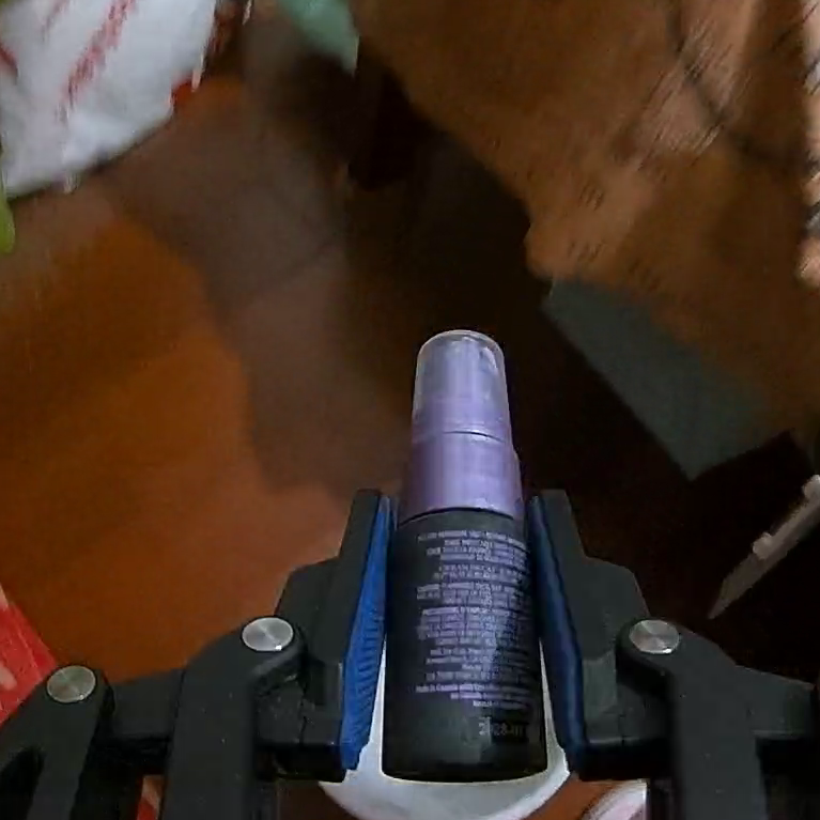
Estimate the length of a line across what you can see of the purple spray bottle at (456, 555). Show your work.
Real size ≈ 2.3 cm
Endpoints: (390, 555), (527, 555)
Apparent size = 527 - 390 = 137 px
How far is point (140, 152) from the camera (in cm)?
67.5
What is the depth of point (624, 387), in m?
0.647
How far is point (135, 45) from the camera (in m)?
0.588
